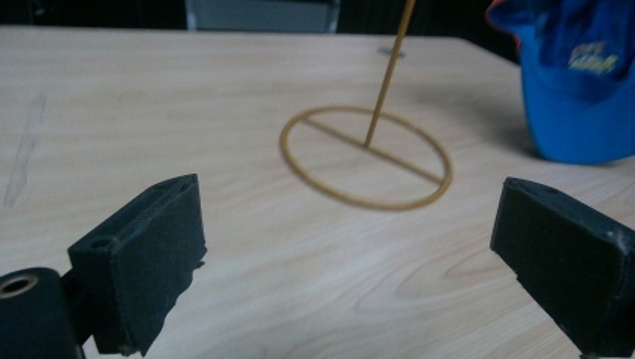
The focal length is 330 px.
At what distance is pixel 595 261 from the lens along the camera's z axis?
0.063 metres

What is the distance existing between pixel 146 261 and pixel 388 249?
0.175 metres

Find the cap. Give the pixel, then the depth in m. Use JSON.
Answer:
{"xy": [578, 83], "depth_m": 0.340}

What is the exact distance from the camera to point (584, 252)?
0.065m

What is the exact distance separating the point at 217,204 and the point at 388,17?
8.595 ft

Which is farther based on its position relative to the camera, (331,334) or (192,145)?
(192,145)

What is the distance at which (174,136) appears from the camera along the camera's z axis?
28.0 cm

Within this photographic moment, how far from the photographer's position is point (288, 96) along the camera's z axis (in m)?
0.371

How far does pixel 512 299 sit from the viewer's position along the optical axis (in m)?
0.201

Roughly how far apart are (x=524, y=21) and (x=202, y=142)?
332mm

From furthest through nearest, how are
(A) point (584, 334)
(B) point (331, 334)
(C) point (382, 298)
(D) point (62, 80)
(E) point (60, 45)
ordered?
(E) point (60, 45)
(D) point (62, 80)
(C) point (382, 298)
(B) point (331, 334)
(A) point (584, 334)

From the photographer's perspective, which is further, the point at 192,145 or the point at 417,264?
the point at 192,145

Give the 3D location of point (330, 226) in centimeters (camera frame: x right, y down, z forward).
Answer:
(0.9, 3.2, 22.6)

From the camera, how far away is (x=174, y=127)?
289 mm

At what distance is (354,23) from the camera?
93.71 inches

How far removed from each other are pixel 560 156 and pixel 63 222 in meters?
0.443

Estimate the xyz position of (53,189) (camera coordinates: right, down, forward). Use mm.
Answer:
(-176, 6, 214)

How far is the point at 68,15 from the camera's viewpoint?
155.9 centimetres
